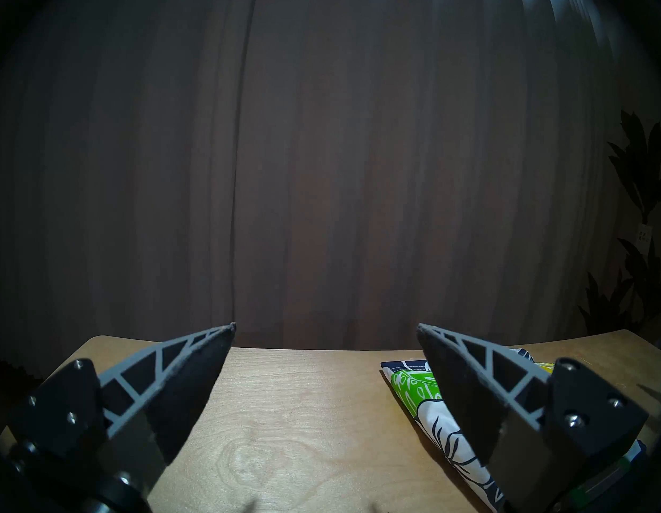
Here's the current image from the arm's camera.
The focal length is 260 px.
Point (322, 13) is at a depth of 28.3 in.
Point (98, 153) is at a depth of 27.5 in.
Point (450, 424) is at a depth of 8.8 in.
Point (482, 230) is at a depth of 36.6 in.
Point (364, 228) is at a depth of 35.1 in.
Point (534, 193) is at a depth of 35.9 in.
